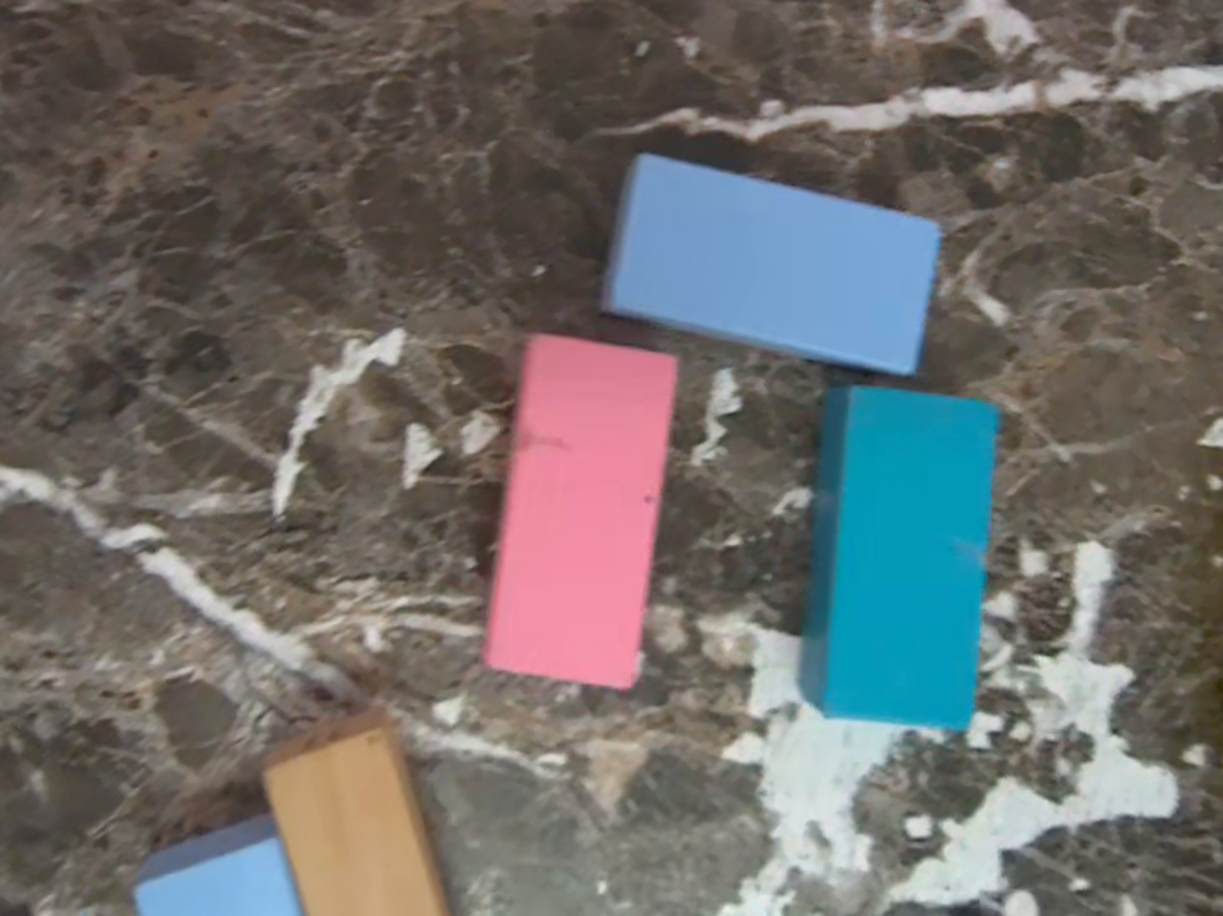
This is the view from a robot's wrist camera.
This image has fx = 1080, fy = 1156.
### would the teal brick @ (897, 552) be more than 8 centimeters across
no

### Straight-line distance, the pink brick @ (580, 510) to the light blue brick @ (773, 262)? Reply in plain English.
Roughly 5.8 centimeters.

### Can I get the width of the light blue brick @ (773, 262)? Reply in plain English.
My estimate is 2.9 centimeters.

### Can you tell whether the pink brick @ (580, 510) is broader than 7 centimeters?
no

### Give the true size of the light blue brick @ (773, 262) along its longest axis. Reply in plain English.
I'd say 6.3 centimeters.

